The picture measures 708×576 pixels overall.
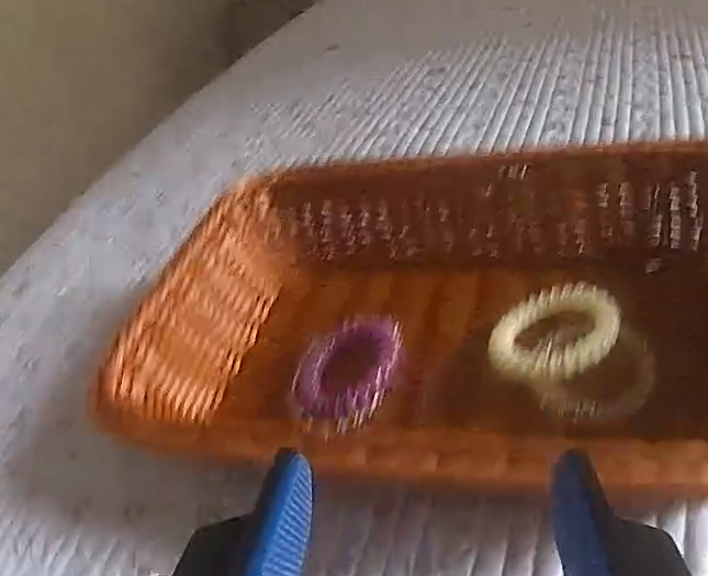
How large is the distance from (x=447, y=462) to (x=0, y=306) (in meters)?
0.447

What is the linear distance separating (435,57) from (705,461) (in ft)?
1.844

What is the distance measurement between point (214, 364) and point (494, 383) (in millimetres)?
140

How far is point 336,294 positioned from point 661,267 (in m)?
0.171

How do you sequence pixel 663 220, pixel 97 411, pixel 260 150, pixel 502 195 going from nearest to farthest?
pixel 97 411
pixel 663 220
pixel 502 195
pixel 260 150

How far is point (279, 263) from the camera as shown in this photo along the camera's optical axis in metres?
0.390

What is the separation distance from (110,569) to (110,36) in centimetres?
142.9

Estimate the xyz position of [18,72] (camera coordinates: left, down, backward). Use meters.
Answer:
(0.700, -0.440, -1.223)

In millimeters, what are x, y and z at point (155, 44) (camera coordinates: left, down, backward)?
(505, -601, -1564)

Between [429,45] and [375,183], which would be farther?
[429,45]

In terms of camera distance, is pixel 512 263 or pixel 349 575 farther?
pixel 512 263

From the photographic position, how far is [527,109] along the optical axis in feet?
1.680

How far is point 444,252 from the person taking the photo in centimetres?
35.5

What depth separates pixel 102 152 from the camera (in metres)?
1.458

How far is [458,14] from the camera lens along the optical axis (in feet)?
2.502

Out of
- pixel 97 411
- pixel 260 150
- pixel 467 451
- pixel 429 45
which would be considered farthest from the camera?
pixel 429 45

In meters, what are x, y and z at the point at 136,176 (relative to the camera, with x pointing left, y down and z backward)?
(0.210, -0.107, -0.623)

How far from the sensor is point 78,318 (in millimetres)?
452

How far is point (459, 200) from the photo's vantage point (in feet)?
1.122

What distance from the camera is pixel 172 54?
162.0cm

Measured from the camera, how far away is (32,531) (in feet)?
1.007

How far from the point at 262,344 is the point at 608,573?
0.284 meters

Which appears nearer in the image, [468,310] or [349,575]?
[349,575]
